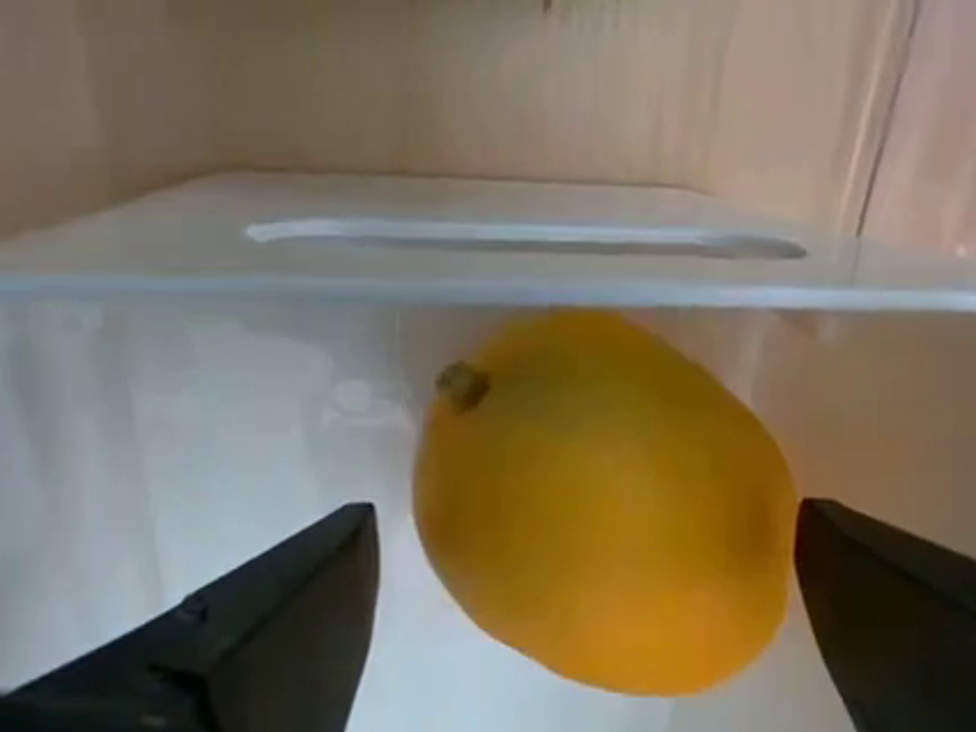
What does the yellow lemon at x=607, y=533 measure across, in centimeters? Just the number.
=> 6.2
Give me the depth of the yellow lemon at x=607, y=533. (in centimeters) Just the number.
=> 10.2
